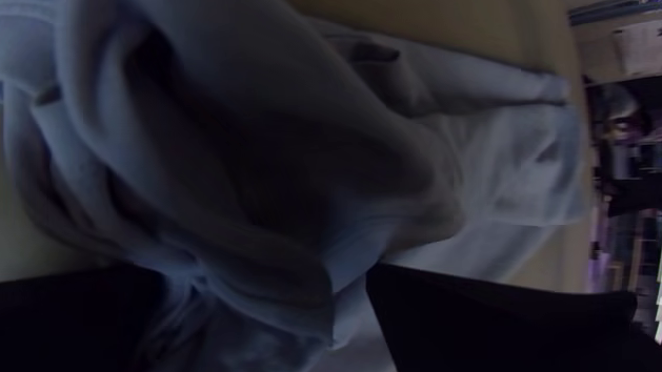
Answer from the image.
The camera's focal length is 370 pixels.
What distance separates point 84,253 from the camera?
Approximately 8.4 cm.
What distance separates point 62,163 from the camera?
Approximately 7.3 cm.
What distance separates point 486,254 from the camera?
Approximately 22.0 cm.
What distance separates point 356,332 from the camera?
Approximately 14.6 cm.
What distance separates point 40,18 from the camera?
Approximately 6.4 cm.
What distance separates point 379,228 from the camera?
Approximately 11.7 cm.
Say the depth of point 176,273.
Approximately 9.1 cm.
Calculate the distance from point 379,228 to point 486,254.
Approximately 13.9 cm.
